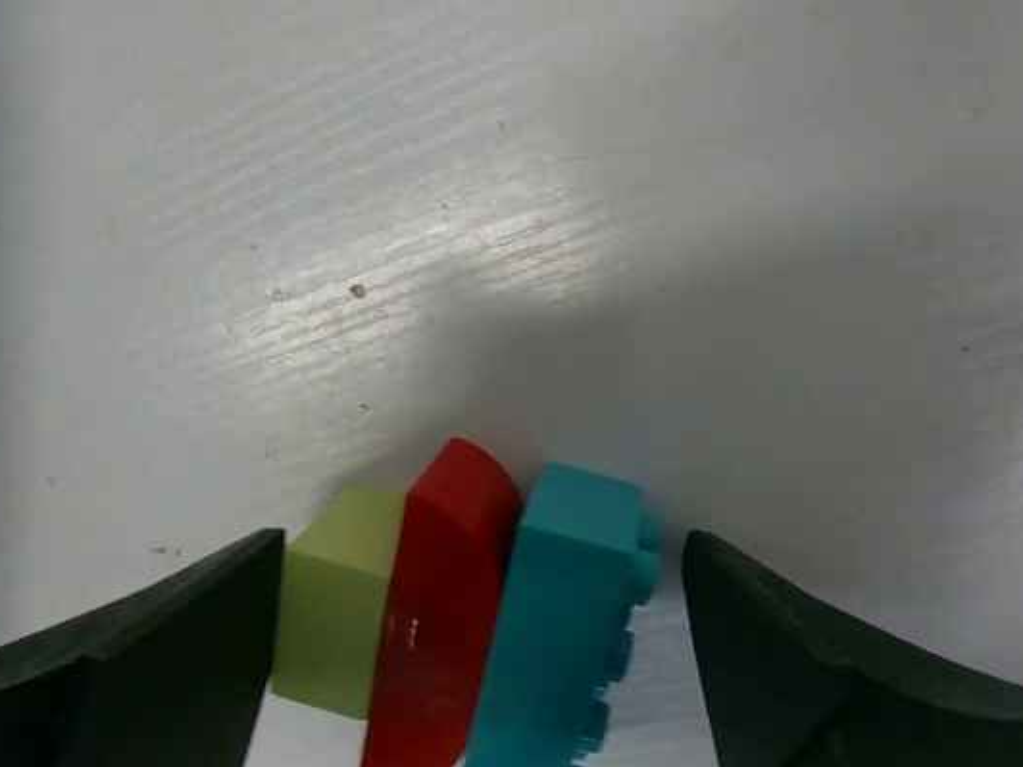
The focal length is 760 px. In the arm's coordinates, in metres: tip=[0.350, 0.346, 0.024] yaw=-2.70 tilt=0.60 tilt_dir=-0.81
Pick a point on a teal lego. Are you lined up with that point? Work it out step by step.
Teal lego: at (583, 566)
Spot straight below the gripper: (483, 552)
Error right in the picture: about 0.023 m
Error up in the picture: about 0.011 m
Picture right, in the arm's axes = (cos(yaw), sin(yaw)) = (cos(-2.70), sin(-2.70)) = (-0.904, -0.427)
Picture up, in the arm's axes = (-sin(yaw), cos(yaw)) = (0.427, -0.904)
Move = error right * picture right + error up * picture up = 0.023 * (-0.904, -0.427) + 0.011 * (0.427, -0.904) = (-0.016, -0.020) m
Target = tip + move = (0.350, 0.346) + (-0.016, -0.020) = (0.334, 0.326) m
Distance to move = sqrt((-0.016)^2 + (-0.020)^2) = 0.026 m
Lined up (within 0.02 m)? 0.026 >= 0.02, so no
